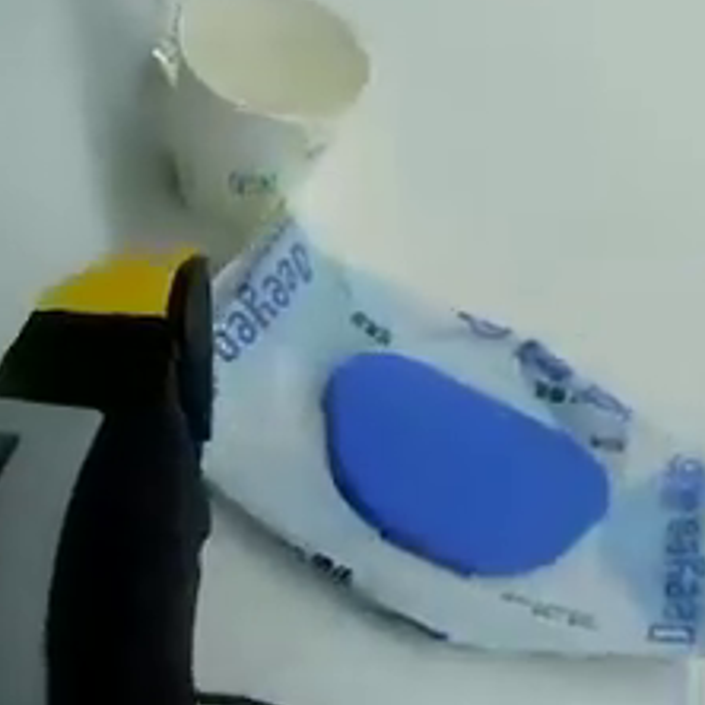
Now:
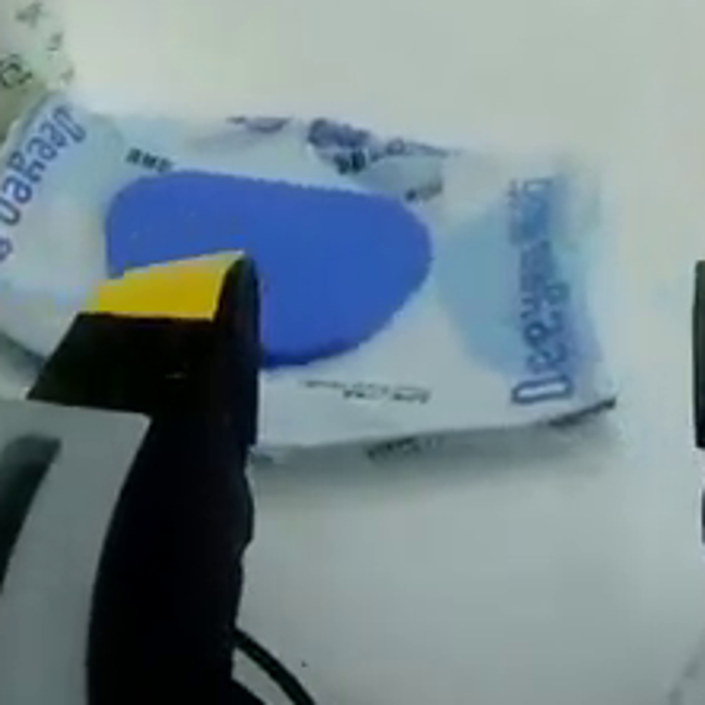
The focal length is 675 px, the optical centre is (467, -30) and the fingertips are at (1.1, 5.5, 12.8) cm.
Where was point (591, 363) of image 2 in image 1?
out of view
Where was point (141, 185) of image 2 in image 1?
[363, 359]
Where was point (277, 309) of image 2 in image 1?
[471, 517]
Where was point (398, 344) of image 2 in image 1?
[573, 576]
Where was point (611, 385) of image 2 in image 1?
out of view
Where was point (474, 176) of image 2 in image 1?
[649, 444]
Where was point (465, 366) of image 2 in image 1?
[620, 605]
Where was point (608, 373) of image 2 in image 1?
out of view
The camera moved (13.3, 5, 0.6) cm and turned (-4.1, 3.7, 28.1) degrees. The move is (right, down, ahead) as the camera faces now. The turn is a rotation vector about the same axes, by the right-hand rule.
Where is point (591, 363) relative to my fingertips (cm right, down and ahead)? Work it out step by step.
Same point in image 1: out of view, so can't triangulate
Estimated depth ≈ 15.0 cm
Right of the camera ≈ 3.2 cm
Down from the camera ≈ 10.1 cm
From the fingertips = (right, down, depth) - fingertips = (3.2, 10.1, 15.0) - (1.1, 5.5, 12.8) = (2.1, 4.6, 2.2) cm
Is that point where the fingertips would close? no
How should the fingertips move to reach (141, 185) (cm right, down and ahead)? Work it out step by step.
Same point in image 1: (363, 359)
Lens distortion: too large to triangulate
Estimated depth ≈ 20.8 cm
Right of the camera ≈ -11.4 cm
Down from the camera ≈ 7.6 cm
From the fingertips = (right, down, depth) - fingertips = (-11.4, 7.6, 20.8) - (1.1, 5.5, 12.8) = (-12.5, 2.1, 8.0) cm
Is that point where the fingertips would close? no
